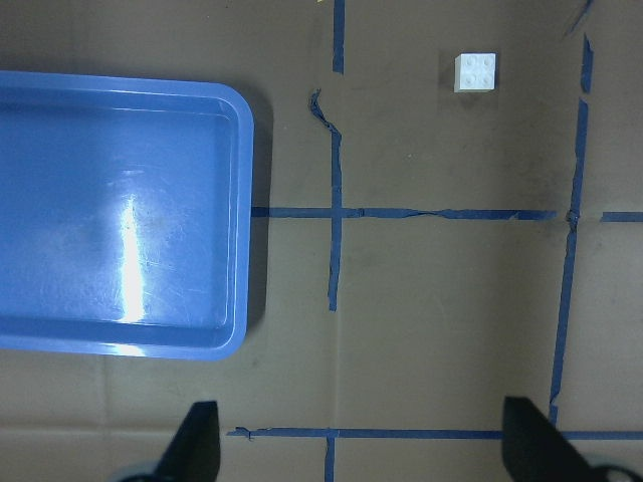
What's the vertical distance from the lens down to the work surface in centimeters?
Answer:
46.6 centimetres
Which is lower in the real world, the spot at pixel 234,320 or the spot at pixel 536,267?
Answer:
the spot at pixel 536,267
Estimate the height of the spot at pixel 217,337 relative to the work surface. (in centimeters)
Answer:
1.7 centimetres
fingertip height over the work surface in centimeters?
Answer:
31.7 centimetres
